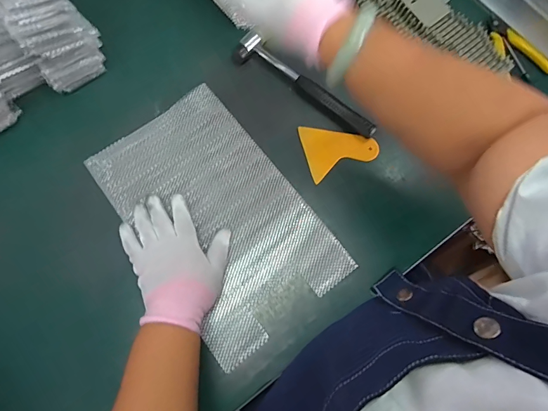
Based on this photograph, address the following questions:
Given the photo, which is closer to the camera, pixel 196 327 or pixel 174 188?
pixel 196 327

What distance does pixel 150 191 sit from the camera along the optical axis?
0.474 metres

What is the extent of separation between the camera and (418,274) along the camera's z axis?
1.758 feet

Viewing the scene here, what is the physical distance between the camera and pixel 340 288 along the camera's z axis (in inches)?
17.60

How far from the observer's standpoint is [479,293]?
0.836ft

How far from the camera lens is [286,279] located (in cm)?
44.6

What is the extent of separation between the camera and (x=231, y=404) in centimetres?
39.5

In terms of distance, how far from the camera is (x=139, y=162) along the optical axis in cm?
48.3

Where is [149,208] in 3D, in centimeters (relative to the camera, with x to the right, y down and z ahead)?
(-15.8, 0.4, 45.3)

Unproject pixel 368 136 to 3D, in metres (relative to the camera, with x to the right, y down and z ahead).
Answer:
(0.129, -0.094, 0.492)

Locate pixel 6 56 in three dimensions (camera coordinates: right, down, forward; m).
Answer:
(-0.327, -0.181, 0.437)

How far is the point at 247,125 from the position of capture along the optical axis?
524 mm

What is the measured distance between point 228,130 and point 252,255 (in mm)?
178

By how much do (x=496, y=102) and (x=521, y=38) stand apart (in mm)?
349

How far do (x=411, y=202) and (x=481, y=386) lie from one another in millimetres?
316

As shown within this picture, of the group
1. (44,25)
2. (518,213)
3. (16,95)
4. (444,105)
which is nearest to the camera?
(518,213)

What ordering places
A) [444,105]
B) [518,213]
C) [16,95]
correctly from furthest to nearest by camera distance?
[16,95], [444,105], [518,213]

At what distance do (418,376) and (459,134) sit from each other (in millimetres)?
215

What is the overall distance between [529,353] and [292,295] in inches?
10.70

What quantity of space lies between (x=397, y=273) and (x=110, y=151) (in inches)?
15.51

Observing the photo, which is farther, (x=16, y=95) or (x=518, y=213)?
(x=16, y=95)

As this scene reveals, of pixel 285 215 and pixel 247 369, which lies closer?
pixel 247 369

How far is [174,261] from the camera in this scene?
426 mm
